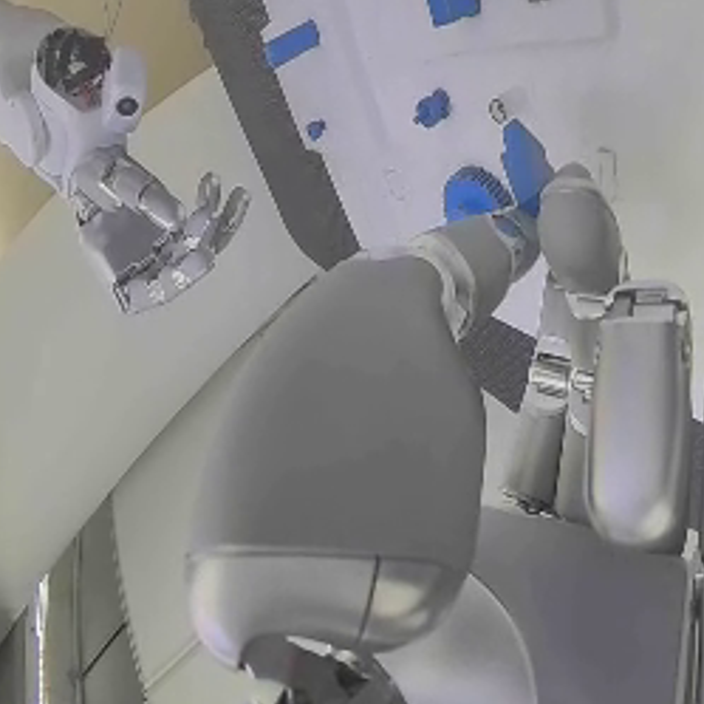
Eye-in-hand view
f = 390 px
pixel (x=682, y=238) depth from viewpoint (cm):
10.7
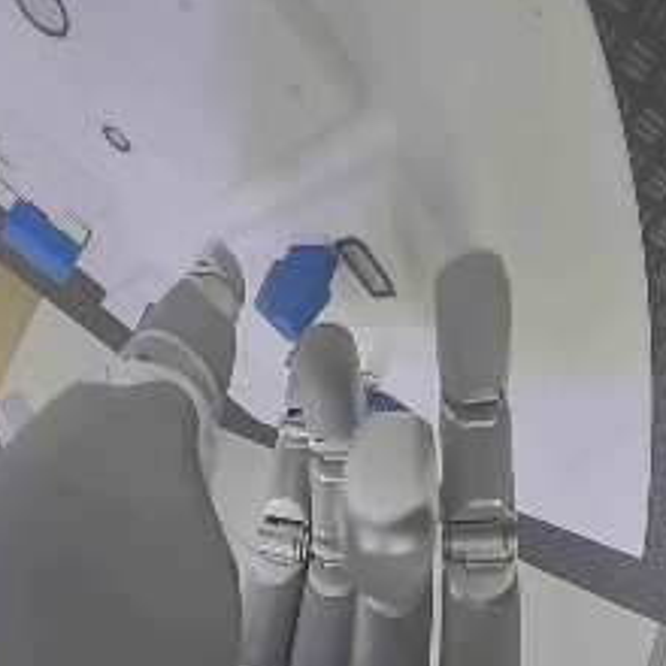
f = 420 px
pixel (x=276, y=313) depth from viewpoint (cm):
14.3
